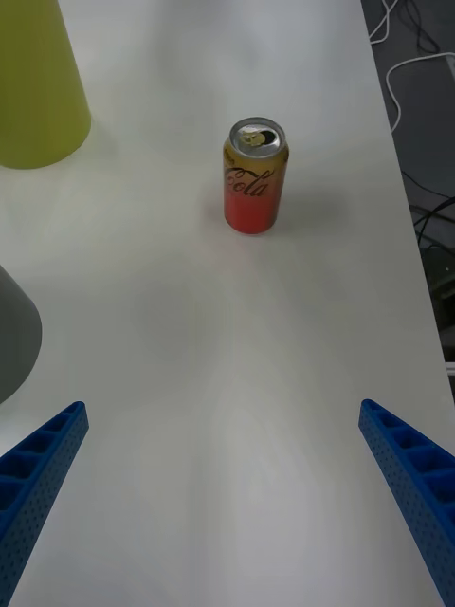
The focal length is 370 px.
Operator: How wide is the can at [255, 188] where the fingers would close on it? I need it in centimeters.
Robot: 6 cm
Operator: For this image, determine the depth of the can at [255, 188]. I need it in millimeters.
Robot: 364 mm
